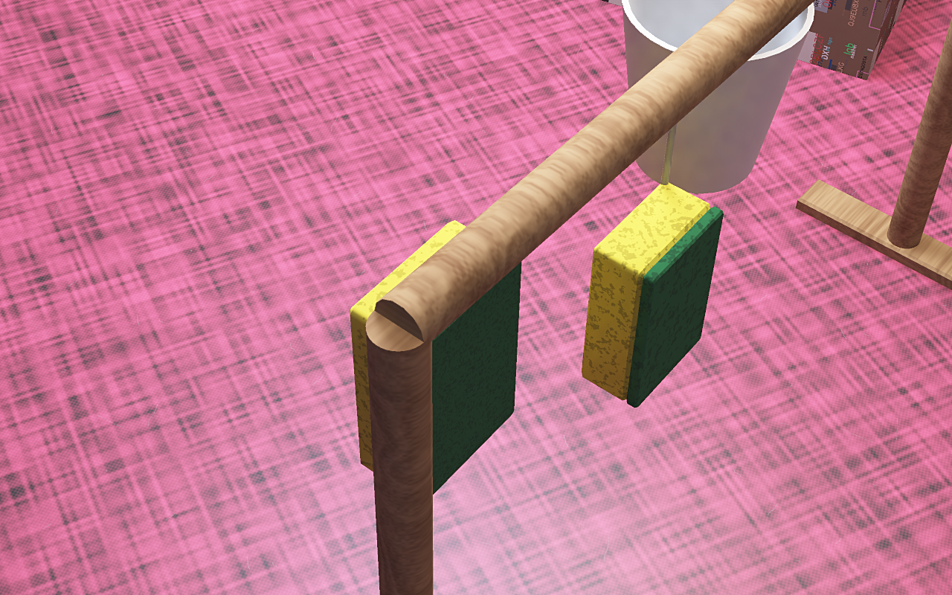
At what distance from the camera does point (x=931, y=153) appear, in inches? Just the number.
41.2
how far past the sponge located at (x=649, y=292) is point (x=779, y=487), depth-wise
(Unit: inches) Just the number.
12.6
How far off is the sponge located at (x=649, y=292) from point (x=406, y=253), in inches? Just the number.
18.6
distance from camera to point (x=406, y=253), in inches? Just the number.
44.0
